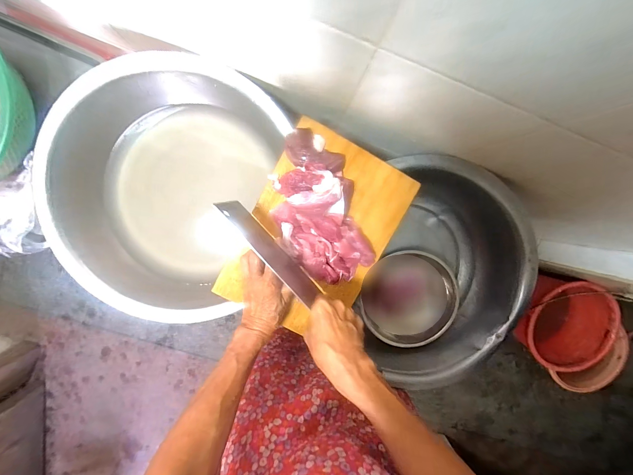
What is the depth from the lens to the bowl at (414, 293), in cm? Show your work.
Edge pixels: (359, 299), (459, 299)
True size parallel to the image plane ≈ 21.8 cm
Apparent size = 459 − 359 = 100 px
Focal length ≈ 280 px
Depth = focal length × true size ÷ apparent size = 280 × 21.8 ÷ 100 = 61.0 cm
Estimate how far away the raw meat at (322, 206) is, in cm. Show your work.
Edge pixels: (297, 127), (344, 281)
True size parallel to the image plane ≈ 25.6 cm
Apparent size = √((344 − 297)² + (281 − 127)²) = 161 px
Depth = focal length × true size ÷ apparent size = 280 × 25.6 ÷ 161 = 44.5 cm
